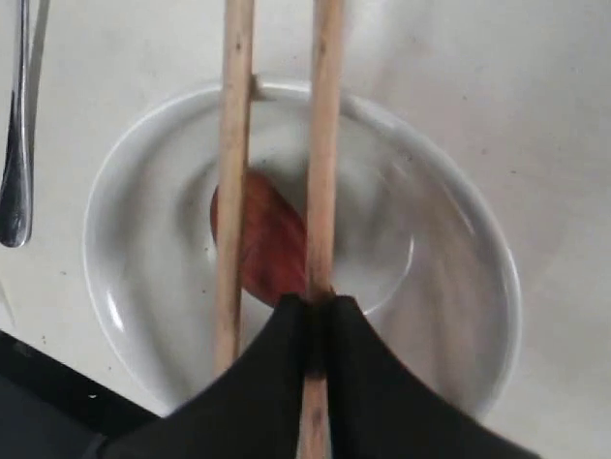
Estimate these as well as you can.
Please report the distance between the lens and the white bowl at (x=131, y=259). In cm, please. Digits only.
16.7
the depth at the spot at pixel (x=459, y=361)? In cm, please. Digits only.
15.3
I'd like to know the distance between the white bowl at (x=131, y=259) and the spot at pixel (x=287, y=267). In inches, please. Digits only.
2.2
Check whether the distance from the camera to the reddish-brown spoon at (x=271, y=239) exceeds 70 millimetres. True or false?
True.
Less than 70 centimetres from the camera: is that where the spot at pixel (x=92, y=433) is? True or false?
True.
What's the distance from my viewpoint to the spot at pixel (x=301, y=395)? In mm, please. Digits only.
75
